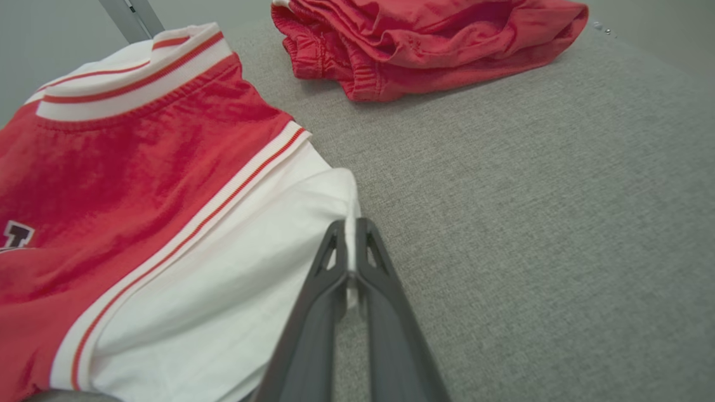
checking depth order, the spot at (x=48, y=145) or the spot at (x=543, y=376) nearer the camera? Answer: the spot at (x=543, y=376)
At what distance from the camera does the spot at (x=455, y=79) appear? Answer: about 18.8 cm
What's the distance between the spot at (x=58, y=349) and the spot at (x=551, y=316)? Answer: about 19.2 cm
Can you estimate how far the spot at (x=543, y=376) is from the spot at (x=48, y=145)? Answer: about 24.2 cm
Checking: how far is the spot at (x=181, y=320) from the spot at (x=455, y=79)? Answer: about 18.7 cm
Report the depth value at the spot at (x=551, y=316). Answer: about 11.7 cm
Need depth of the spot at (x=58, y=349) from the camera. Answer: about 11.2 cm
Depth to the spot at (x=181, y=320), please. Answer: about 11.4 cm
